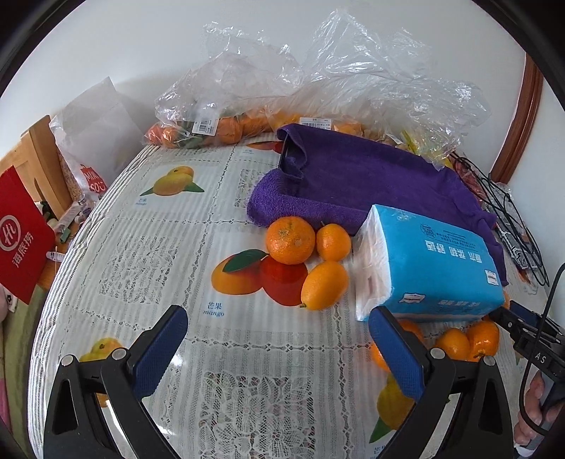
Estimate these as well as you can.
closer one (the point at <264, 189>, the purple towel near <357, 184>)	The point at <264, 189>.
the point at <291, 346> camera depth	14.7 cm.
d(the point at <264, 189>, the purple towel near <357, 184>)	14.7 cm.
